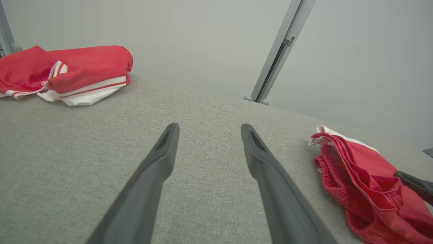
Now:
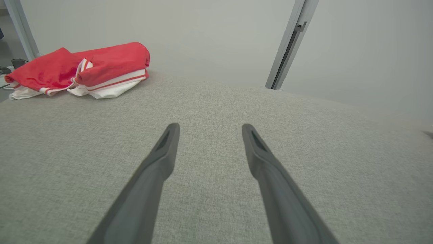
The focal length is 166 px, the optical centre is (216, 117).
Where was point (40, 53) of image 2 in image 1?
[16, 44]
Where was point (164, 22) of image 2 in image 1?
[152, 24]
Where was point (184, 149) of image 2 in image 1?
hidden
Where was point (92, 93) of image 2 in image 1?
[64, 99]
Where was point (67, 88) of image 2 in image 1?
[38, 92]
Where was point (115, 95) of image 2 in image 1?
[90, 102]
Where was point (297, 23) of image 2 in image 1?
[285, 37]
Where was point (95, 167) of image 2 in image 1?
[59, 188]
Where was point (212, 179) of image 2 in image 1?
[185, 205]
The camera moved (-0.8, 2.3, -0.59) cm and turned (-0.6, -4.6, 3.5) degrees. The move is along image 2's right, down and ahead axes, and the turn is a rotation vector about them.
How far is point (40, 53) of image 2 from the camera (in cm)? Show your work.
Match in image 1: (16, 44)
Lens distortion: too large to triangulate
Depth: about 66.8 cm
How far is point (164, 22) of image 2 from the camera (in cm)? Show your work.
Match in image 1: (152, 24)
Lens distortion: small
Corrected for the turn = (152, 24) rotated by (0.6, 4.6, -3.5) degrees = (161, 28)
Disparity in y = 28 - 22 = 6 px, too small to triangulate
Depth: about 58.2 cm
